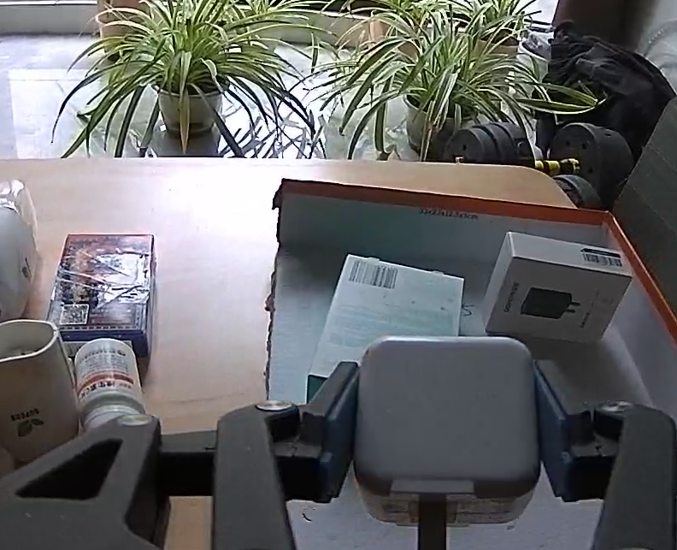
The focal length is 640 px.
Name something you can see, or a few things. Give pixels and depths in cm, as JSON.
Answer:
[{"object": "grey charger", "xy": [447, 422], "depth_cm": 12.7}]

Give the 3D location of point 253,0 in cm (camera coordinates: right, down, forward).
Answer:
(-26.1, -76.4, 168.2)

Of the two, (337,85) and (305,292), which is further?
(337,85)

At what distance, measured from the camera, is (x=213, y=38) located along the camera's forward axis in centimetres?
116.8

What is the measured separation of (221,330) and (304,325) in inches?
1.89

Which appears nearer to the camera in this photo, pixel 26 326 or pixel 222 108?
pixel 26 326

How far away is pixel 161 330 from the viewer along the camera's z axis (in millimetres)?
355

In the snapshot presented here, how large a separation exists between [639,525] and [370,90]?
117.8 cm

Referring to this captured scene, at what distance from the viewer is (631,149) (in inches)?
49.19

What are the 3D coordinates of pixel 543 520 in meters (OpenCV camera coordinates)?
(0.093, 0.118, 0.276)

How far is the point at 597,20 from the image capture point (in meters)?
1.59

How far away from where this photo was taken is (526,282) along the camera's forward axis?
35.3cm

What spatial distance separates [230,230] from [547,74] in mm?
1210

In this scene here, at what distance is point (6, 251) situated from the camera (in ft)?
1.05

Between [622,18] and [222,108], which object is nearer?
[222,108]

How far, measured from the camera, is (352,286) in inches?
13.82

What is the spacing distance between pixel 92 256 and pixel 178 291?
5.7 cm

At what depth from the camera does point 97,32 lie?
1.70 m
